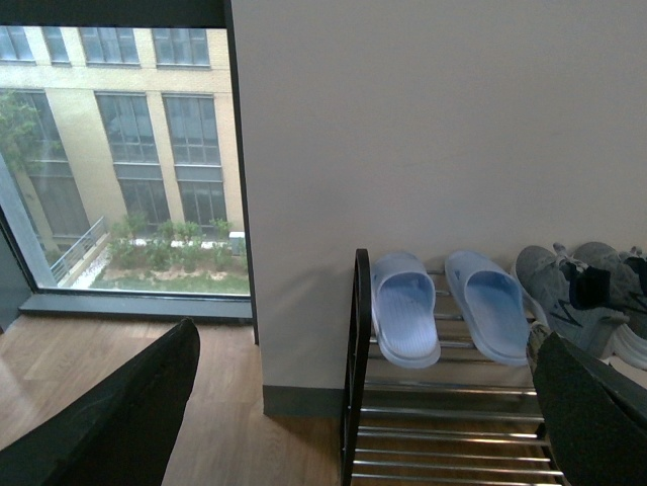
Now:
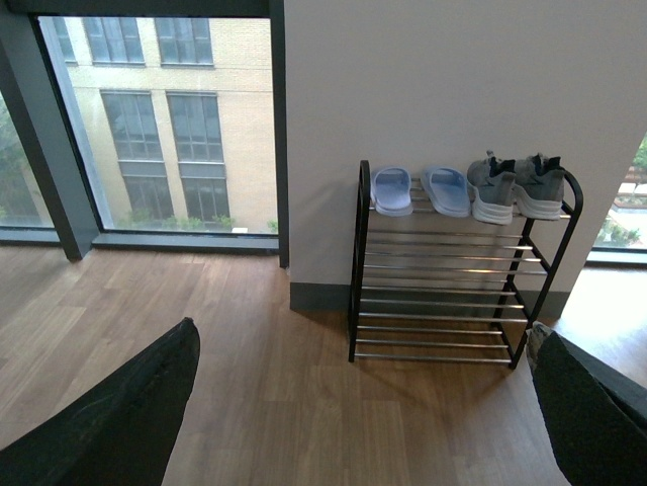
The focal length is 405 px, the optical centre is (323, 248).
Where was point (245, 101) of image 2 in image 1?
hidden
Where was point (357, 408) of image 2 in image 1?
hidden
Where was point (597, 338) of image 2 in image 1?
hidden
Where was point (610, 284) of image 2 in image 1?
hidden
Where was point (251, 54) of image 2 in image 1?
hidden
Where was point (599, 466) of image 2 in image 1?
on the gripper
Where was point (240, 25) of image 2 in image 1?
hidden
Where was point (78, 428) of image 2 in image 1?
on the gripper
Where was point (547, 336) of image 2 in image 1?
on the gripper
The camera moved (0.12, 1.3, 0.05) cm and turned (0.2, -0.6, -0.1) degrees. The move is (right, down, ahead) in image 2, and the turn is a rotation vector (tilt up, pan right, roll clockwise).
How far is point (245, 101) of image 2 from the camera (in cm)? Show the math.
In image 1: hidden, so can't triangulate
Estimated depth ≈ 139.3 cm
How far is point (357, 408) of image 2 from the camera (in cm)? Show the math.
In image 1: hidden, so can't triangulate
Estimated depth ≈ 98.9 cm
